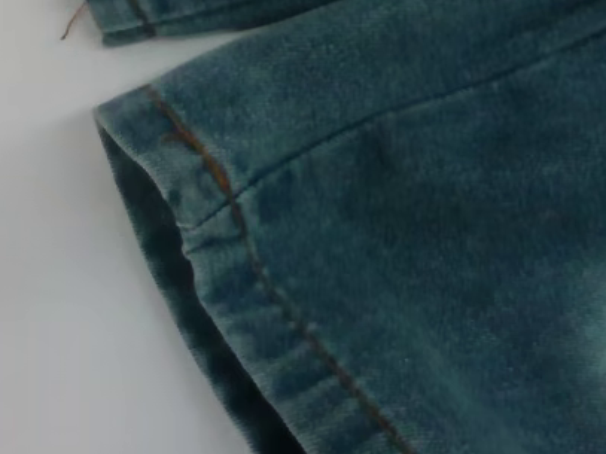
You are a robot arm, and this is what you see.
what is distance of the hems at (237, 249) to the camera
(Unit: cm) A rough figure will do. Roughly 24 cm from the viewpoint.
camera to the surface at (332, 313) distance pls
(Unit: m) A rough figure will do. Looks like 0.23 m.
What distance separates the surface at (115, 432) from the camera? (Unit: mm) About 242 mm from the camera.
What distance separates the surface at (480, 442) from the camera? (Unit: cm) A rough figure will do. 22 cm.
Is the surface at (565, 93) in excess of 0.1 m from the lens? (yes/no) yes
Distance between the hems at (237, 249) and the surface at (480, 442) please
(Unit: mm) The distance is about 77 mm.
